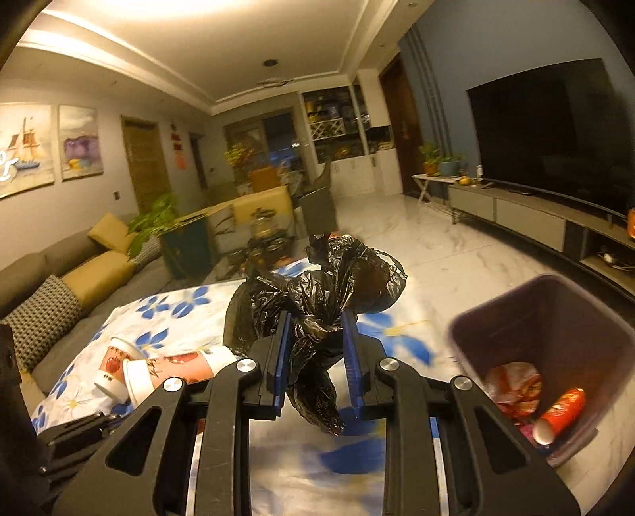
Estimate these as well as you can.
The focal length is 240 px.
If I'm looking through this camera, how far away is the point at 232,242? Report lengths in m. Return JSON.
=> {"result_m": 1.71}
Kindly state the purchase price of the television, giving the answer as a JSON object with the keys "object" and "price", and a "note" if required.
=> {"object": "television", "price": null, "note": "The purchase price cannot be determined from the photo."}
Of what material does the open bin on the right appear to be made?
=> The bin appears to be made of plastic.
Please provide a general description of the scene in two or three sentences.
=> The photo shows a living room with a sofa along the left wall, a large television on the right and a glossy pale floor. In the foreground, two dark gripper jaws are positioned around a crumpled black item above a table covered with a floral cloth. Paper cups lie on the table, and an open bin containing some discarded items stands to the right.
For this image, determine the depth of the black trash bag at 318,286. Report lengths in m. Return JSON.
=> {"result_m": 0.14}
